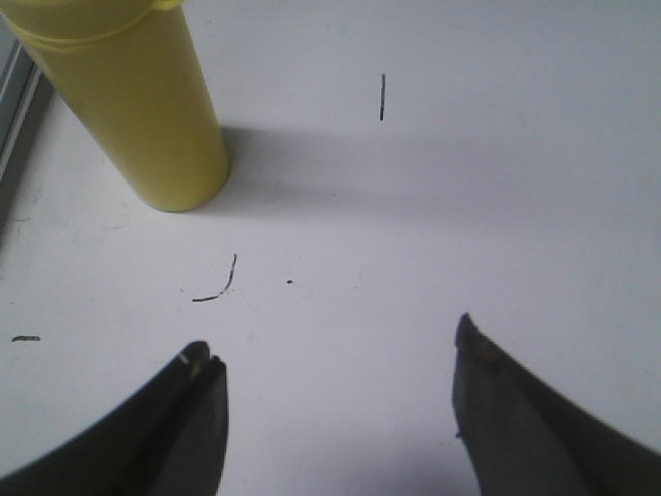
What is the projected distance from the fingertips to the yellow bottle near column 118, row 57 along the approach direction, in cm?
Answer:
approximately 10.7 centimetres
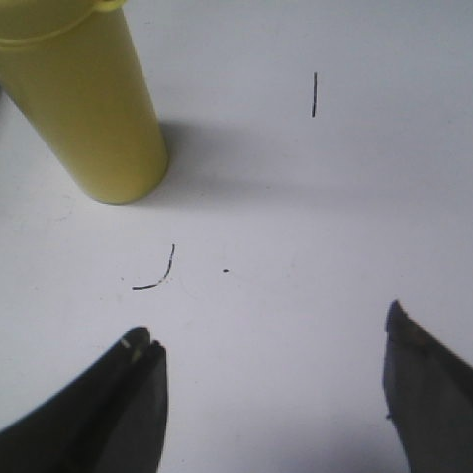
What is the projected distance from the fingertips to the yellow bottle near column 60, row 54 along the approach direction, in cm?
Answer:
approximately 10.6 centimetres
